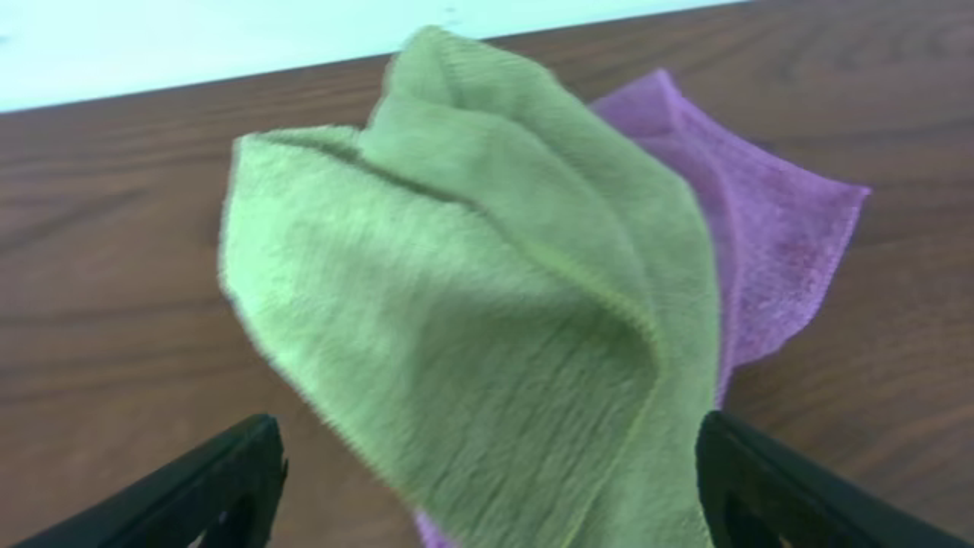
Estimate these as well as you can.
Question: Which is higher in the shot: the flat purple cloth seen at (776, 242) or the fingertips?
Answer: The flat purple cloth seen at (776, 242) is higher in the shot.

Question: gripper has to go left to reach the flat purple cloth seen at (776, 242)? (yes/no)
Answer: No

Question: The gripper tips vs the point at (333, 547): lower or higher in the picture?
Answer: In the picture, the gripper tips appear higher than the point at (333, 547).

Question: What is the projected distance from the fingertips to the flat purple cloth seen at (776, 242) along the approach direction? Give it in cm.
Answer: 11.3 centimeters in the pointing direction.

